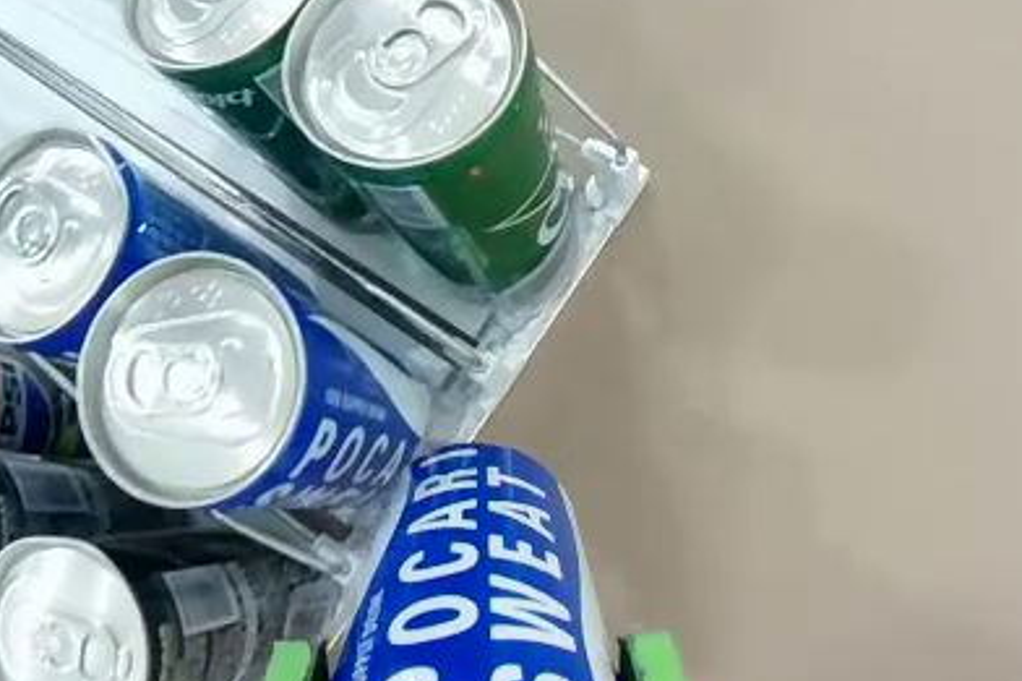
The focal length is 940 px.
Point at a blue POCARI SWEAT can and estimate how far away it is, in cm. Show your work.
Pixel: (228, 395)
Endpoints: (252, 264), (252, 504)
Size in the image = 504 - 264 = 240 px
Actual size ≈ 4.8 cm
Distance from the camera = focal length × actual size / size in the image = 940 × 4.8 / 240 = 18.8 cm
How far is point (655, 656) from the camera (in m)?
0.151
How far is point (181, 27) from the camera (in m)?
0.198
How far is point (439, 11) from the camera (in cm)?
18.7
